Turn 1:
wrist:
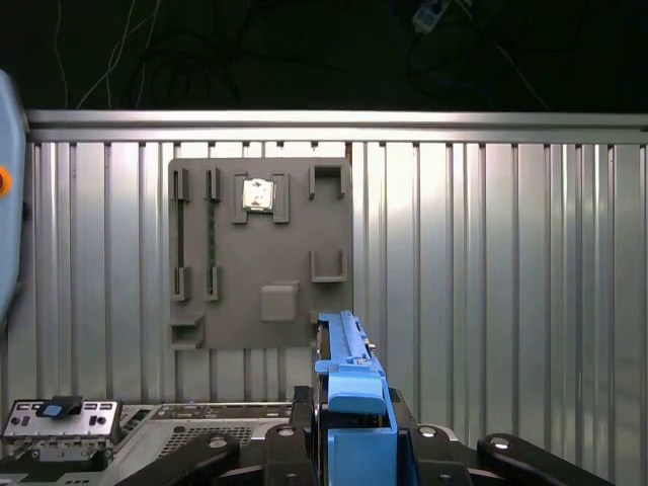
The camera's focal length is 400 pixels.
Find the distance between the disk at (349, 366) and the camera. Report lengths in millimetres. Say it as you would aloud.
one hundred thirty-nine millimetres
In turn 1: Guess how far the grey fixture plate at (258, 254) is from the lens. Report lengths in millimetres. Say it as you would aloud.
four hundred fifty-two millimetres
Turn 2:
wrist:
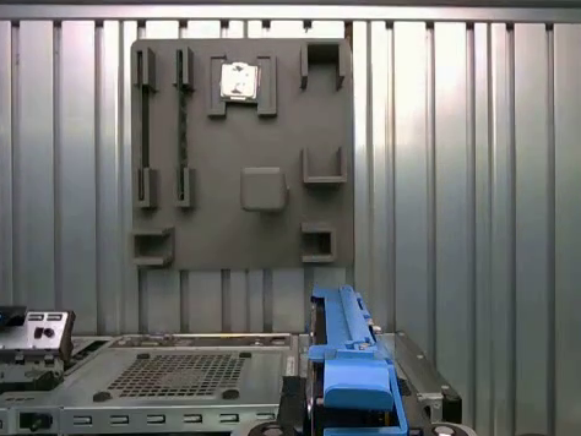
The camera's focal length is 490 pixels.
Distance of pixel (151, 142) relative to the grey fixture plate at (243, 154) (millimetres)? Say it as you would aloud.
eighty-six millimetres
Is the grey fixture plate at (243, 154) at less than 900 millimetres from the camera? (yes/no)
yes
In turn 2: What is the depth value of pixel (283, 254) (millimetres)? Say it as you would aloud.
four hundred fifty-eight millimetres
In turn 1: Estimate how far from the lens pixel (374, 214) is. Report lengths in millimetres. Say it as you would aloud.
four hundred sixty-five millimetres
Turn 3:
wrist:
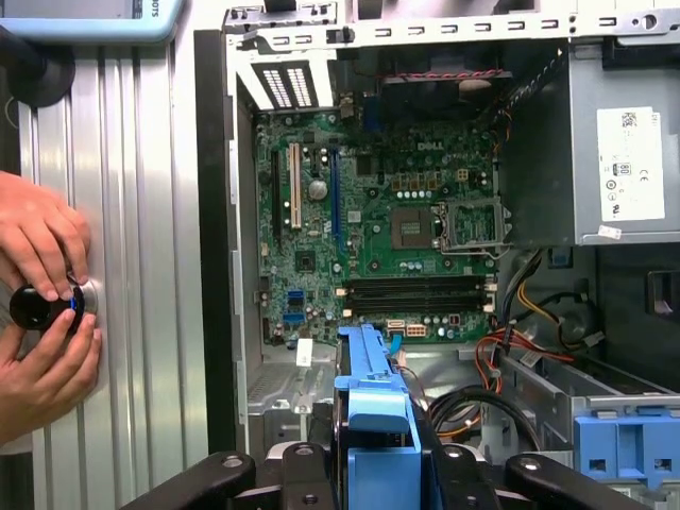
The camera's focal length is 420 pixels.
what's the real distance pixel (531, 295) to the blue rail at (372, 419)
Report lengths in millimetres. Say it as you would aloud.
three hundred seventy-three millimetres
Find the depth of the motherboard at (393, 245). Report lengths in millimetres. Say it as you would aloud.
four hundred thirty millimetres
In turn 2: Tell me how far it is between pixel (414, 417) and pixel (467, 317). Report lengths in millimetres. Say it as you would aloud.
three hundred sixty-eight millimetres
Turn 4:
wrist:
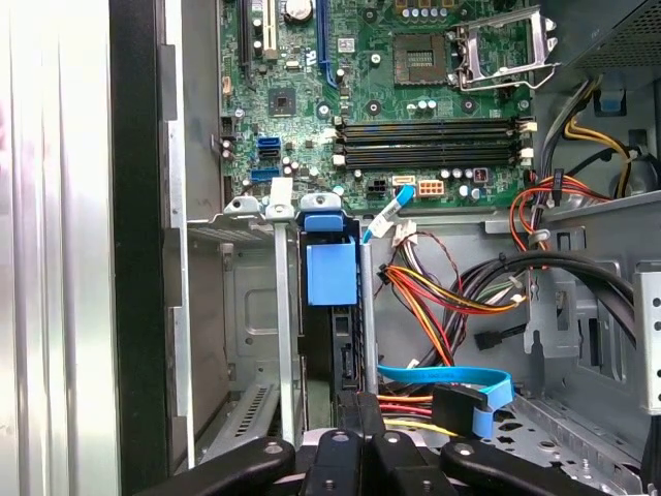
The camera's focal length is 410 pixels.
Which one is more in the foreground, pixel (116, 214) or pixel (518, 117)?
pixel (116, 214)
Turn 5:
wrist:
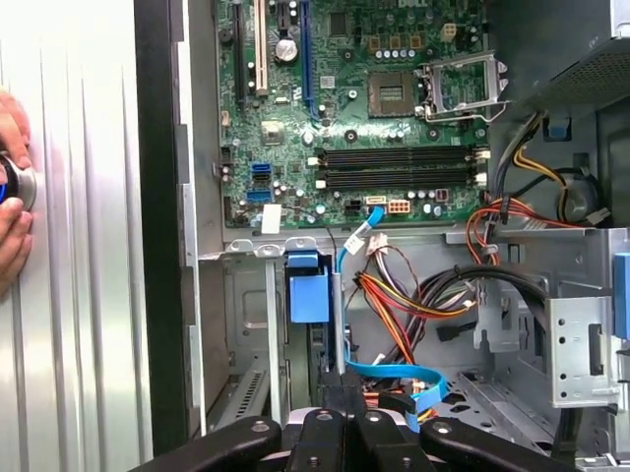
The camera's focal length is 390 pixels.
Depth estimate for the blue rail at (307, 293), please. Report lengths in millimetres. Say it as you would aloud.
two hundred twenty millimetres
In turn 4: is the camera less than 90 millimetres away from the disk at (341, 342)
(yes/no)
no
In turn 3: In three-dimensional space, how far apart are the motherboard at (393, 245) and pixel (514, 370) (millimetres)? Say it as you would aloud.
one hundred sixty-five millimetres
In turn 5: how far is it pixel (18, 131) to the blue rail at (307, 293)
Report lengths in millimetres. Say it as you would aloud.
three hundred twenty-three millimetres
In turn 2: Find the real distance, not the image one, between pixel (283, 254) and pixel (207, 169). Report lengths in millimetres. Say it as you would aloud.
one hundred six millimetres
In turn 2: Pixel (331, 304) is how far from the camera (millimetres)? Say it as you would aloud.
two hundred nine millimetres
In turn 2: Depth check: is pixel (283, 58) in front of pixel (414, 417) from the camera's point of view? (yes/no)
no
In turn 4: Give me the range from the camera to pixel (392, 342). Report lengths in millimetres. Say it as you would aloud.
three hundred thirty-two millimetres
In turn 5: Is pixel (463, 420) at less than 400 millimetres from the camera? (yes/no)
yes
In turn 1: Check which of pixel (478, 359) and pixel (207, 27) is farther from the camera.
pixel (207, 27)
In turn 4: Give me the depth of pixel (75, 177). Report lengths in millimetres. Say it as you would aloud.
three hundred thirty-five millimetres
